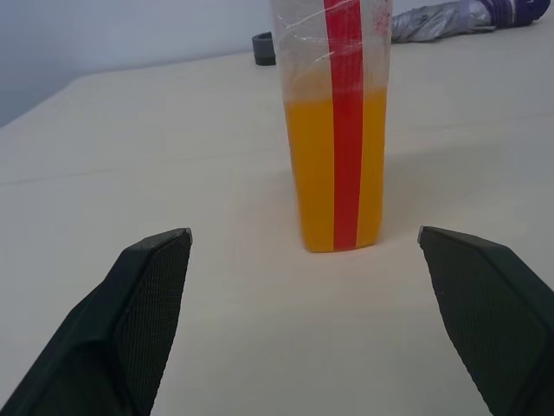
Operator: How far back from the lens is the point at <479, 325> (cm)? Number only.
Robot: 7.3
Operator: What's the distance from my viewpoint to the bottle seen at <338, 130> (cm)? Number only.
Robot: 14.5
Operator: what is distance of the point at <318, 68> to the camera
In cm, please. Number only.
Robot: 13.2
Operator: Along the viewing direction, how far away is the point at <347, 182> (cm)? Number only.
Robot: 15.8
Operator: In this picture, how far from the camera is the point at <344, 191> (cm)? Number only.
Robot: 16.1
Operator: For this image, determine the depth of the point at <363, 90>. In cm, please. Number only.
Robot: 13.7
